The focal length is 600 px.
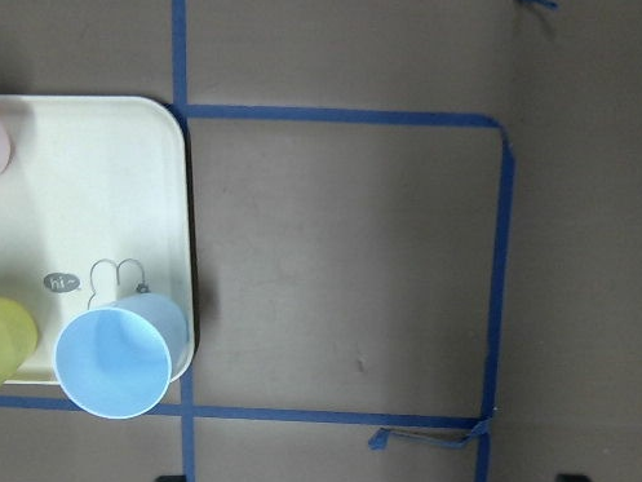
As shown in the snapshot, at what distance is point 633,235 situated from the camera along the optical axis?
437mm

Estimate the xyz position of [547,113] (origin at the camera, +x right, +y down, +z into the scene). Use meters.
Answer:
(0.160, -0.090, 0.424)

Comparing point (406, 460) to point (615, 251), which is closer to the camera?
point (615, 251)

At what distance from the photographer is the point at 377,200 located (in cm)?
44.0

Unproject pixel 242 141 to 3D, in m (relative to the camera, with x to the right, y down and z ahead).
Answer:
(-0.057, -0.072, 0.436)

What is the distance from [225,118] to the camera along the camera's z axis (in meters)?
0.434

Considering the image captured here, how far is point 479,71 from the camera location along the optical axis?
0.421 m

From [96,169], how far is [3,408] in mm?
212

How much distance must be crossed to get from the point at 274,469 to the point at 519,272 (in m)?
0.251

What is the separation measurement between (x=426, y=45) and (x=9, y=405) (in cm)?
42.4

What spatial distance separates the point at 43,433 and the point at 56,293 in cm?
12.1

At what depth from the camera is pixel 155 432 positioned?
480mm

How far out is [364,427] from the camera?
0.471 meters

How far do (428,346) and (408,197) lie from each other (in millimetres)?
117

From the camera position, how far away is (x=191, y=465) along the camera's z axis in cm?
48.2

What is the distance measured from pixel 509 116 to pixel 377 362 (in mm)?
207

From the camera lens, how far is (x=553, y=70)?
419mm

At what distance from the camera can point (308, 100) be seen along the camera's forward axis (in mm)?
429

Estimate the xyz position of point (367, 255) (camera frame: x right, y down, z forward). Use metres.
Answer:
(0.035, 0.011, 0.447)

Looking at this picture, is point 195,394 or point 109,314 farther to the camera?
point 195,394

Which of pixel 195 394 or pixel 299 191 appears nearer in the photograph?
pixel 299 191
